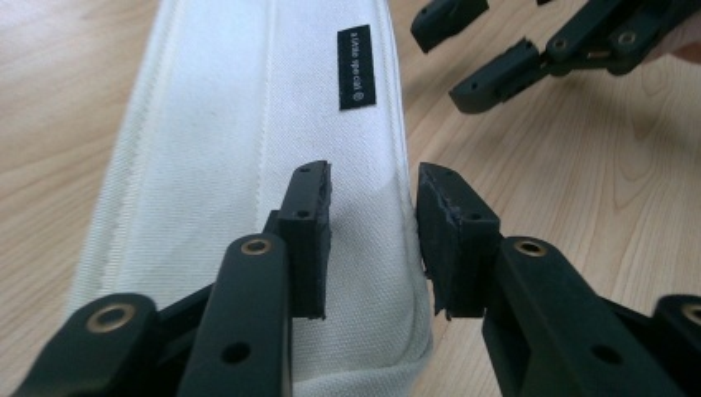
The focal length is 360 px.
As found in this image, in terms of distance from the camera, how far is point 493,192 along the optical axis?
0.630 ft

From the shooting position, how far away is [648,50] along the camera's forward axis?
0.455 feet

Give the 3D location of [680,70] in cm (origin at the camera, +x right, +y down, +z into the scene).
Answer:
(27.4, -10.7, 29.7)

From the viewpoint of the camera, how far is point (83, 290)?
0.122 meters

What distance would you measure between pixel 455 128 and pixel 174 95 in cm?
14.9

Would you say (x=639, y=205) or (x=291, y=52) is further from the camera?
(x=639, y=205)

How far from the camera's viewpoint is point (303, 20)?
0.184 metres

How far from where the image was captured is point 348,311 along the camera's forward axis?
10.1cm

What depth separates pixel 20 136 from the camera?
14.9cm

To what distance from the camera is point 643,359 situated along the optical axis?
48 mm

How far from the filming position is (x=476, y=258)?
77 millimetres

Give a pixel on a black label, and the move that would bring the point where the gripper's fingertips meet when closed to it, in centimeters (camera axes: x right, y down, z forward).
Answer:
(356, 66), offset (-0.7, -6.1, 4.8)

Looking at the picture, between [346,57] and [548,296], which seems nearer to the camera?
[548,296]

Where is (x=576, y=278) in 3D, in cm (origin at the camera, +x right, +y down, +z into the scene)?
(4.1, 1.4, 6.4)

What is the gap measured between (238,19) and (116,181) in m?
0.107

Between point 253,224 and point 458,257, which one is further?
point 253,224

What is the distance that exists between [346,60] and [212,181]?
8.0cm

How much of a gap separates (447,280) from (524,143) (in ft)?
0.540
